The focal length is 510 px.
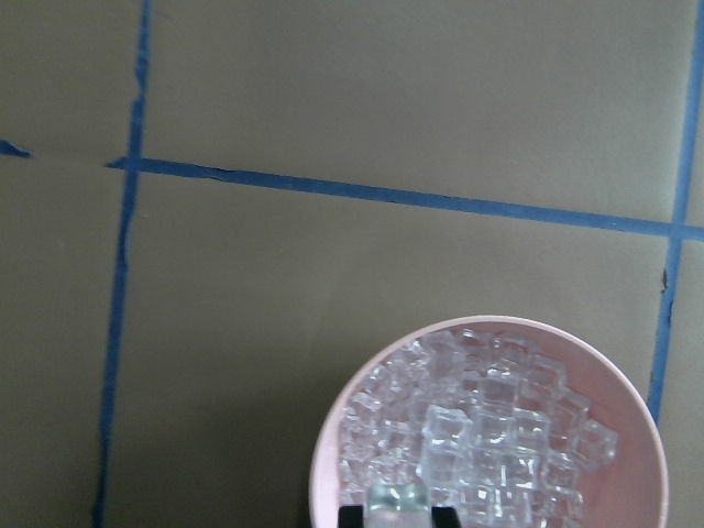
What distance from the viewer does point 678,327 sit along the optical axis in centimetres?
38.5

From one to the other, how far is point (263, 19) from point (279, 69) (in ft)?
0.125

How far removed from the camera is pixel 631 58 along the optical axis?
0.376 metres

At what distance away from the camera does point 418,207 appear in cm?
37.7

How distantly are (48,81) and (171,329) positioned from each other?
0.201 metres

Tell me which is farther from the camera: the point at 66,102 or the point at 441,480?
the point at 66,102

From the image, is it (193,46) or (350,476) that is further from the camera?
(193,46)

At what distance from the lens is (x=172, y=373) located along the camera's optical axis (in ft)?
1.241

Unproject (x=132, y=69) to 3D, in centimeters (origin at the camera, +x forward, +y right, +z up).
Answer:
(37.0, -16.1, 14.0)

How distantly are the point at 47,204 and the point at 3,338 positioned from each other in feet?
0.344

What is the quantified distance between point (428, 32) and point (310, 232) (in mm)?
170

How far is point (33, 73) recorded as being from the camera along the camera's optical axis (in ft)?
1.208

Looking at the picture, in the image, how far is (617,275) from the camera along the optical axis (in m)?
0.382

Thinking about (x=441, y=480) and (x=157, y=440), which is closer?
(x=441, y=480)

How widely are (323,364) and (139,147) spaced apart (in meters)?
0.209

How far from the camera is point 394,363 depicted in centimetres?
32.6

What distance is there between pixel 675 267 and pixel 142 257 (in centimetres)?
39.9

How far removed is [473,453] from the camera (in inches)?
12.83

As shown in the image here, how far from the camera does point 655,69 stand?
376mm

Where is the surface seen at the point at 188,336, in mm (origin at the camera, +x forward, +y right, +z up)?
(378, -122, -55)

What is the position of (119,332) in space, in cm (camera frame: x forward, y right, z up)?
(37.7, -17.3, -5.2)
